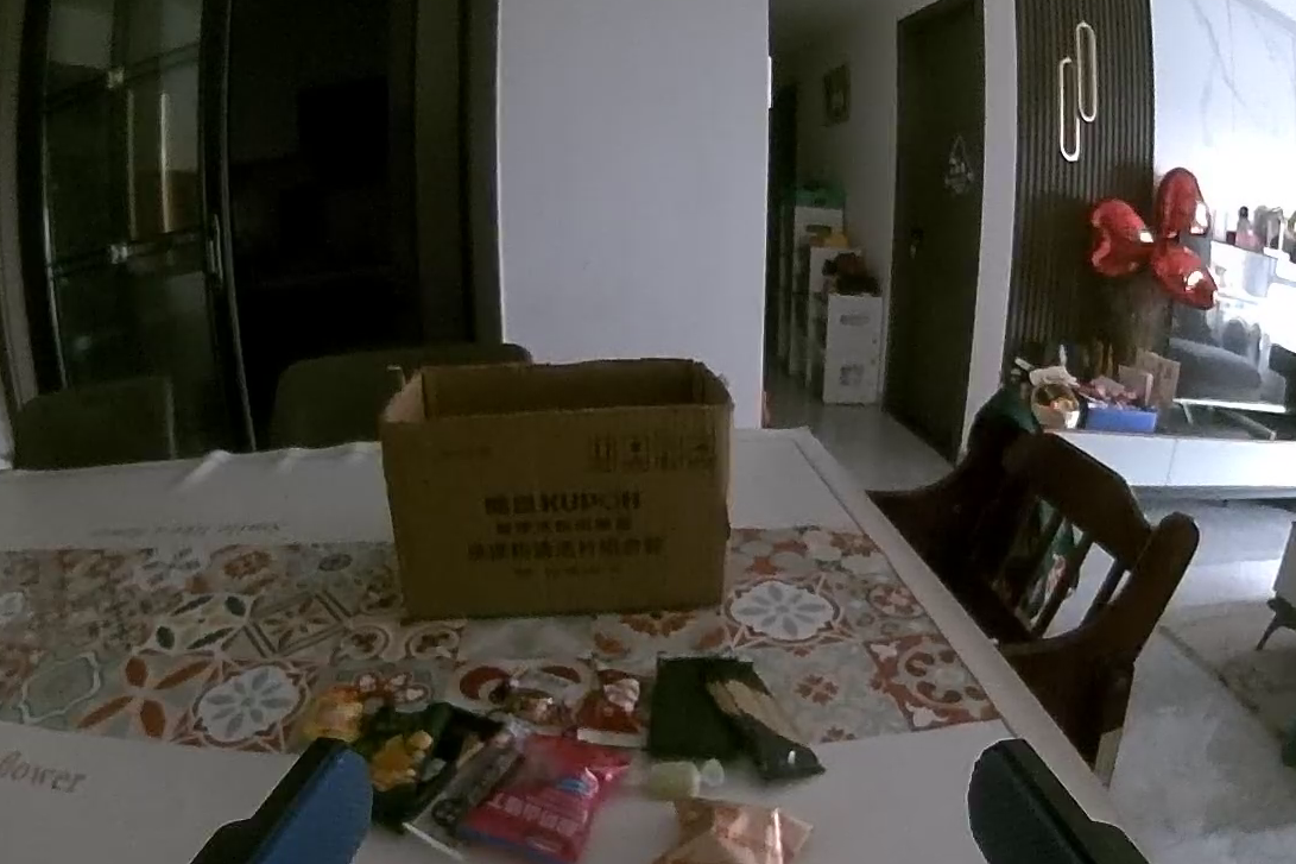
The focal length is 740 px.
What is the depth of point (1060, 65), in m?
2.02
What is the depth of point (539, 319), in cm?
158.1
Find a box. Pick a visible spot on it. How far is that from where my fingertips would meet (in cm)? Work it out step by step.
Where the fingertips would meet: at (677, 727), depth: about 12.9 cm
Box: at (576, 486), depth: about 47.3 cm
Forward = object depth - fingertip depth = 47.3 - 12.9 = 34.4 cm
Right of the fingertips: about -6.3 cm
Down from the fingertips: about -6.1 cm
Straight-line distance = sqrt(forward^2 + right^2 + down^2) = sqrt(34.4^2 + (-6.3)^2 + (-6.1)^2) = 35.5 cm
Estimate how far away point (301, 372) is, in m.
0.90
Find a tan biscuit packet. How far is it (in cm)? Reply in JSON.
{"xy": [728, 857], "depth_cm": 27.8}
